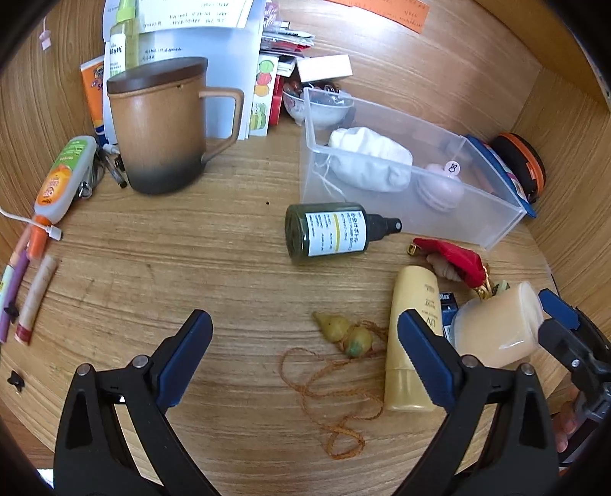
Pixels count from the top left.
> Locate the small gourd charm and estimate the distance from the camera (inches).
[344, 332], 5.3 inches
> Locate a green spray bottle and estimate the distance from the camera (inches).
[328, 233], 5.9 inches
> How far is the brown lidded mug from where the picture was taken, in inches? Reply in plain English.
Its depth is about 5.4 inches.
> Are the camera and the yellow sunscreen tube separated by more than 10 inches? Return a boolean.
False
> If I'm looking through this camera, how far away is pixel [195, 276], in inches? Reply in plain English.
That's 5.9 inches.
